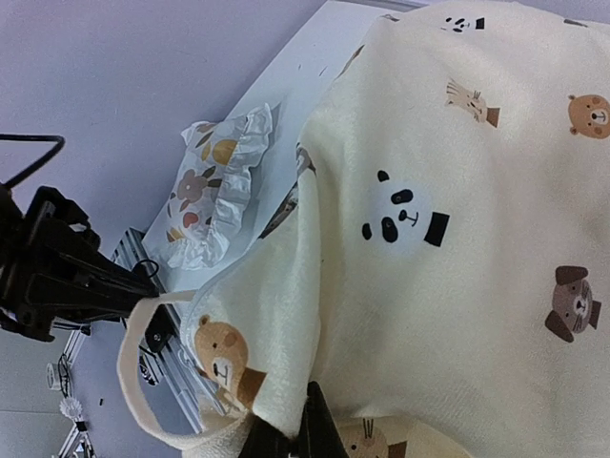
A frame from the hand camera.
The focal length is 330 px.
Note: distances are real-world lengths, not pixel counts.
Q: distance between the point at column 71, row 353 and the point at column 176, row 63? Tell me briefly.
Just about 83.1 cm.
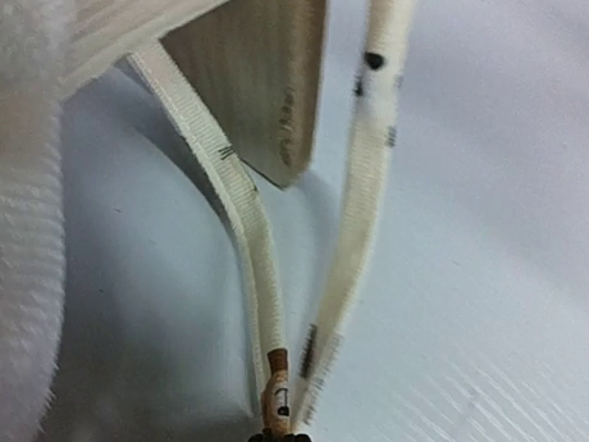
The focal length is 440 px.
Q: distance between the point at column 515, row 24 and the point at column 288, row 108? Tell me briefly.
Just about 19.1 cm.
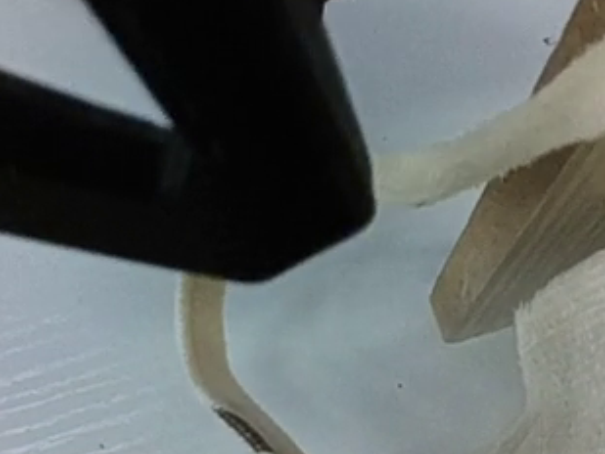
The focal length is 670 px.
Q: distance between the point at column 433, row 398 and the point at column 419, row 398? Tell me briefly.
Just about 0.4 cm.
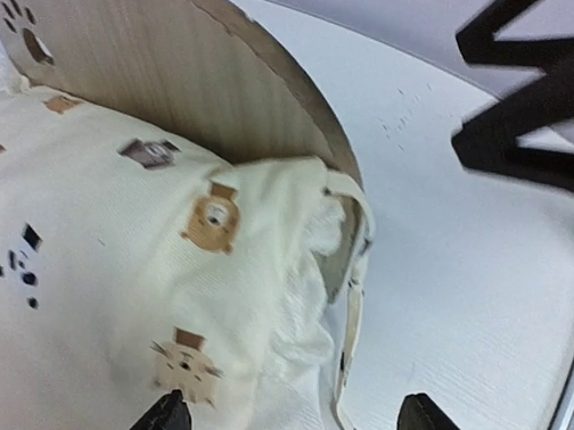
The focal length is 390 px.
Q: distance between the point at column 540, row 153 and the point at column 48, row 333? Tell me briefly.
Just about 18.8 cm.
